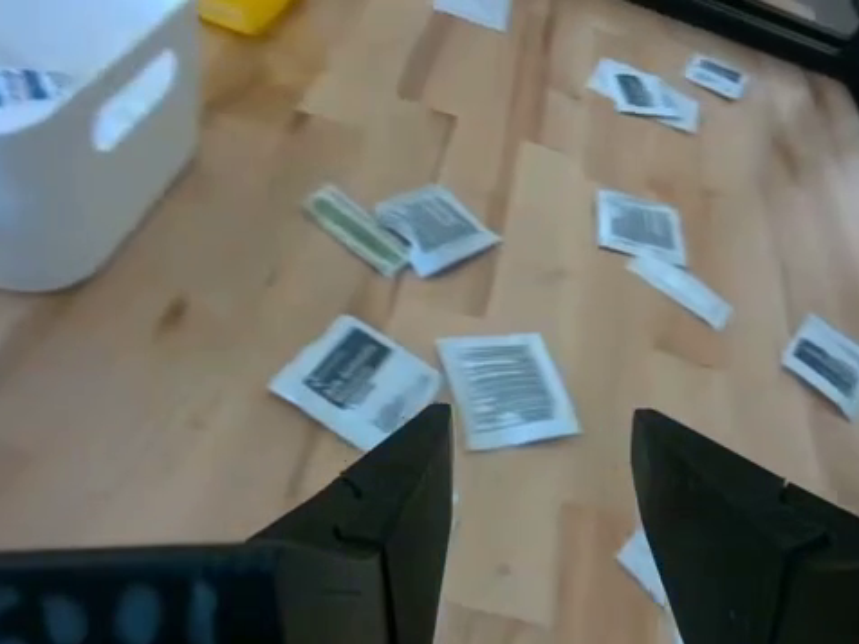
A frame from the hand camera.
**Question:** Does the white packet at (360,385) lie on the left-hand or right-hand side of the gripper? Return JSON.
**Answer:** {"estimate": "left"}

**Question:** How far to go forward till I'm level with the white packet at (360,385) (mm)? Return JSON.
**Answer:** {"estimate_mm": 122}

